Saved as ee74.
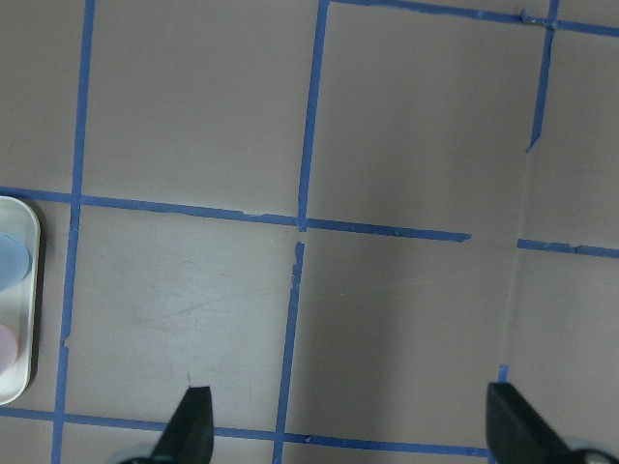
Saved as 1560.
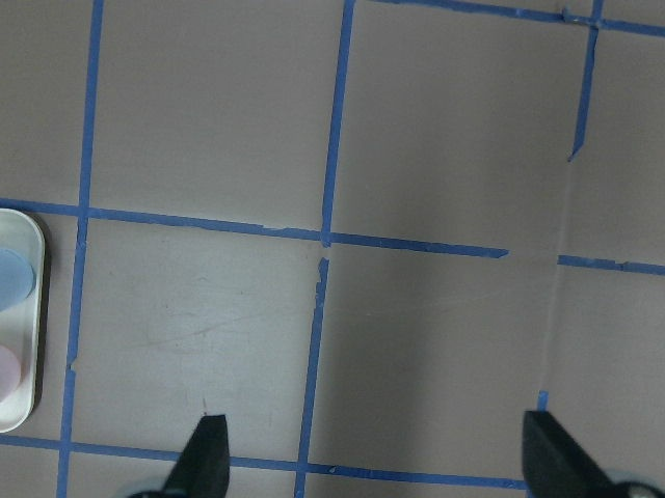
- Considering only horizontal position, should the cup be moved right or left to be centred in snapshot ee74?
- Right
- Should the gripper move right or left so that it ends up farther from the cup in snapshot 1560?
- Right
